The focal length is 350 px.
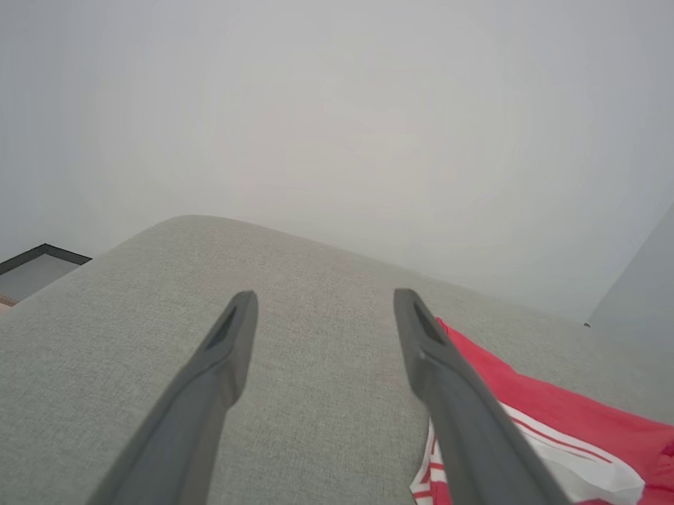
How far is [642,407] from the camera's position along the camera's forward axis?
1.203 feet

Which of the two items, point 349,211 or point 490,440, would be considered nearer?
point 490,440

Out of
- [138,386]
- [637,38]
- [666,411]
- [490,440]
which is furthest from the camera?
[637,38]

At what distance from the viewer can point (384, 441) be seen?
0.848 feet

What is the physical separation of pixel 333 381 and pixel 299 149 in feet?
1.749

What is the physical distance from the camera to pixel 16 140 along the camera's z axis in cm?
75.9

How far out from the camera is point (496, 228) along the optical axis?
727mm

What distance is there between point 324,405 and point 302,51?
0.608m

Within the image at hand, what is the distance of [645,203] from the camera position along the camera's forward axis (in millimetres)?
664

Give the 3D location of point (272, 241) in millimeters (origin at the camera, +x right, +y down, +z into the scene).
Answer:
(-95, -15, 503)

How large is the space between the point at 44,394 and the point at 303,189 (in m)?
0.583

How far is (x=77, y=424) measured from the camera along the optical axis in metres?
0.219

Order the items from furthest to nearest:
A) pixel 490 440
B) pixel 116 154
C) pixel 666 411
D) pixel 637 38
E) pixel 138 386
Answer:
pixel 116 154 > pixel 637 38 > pixel 666 411 > pixel 138 386 > pixel 490 440

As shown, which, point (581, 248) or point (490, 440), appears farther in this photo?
point (581, 248)

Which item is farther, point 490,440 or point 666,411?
point 666,411

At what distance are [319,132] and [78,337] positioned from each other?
0.545 meters

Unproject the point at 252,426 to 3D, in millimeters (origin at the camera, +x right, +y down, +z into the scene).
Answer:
(-60, 123, 245)

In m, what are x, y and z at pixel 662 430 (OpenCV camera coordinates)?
(0.276, 0.151, 0.289)

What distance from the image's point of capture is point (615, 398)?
36.5 centimetres

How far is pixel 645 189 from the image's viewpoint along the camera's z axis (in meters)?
0.652

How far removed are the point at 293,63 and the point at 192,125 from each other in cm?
25.5

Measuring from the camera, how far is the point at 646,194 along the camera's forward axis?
0.657 meters

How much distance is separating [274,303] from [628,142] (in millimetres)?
699
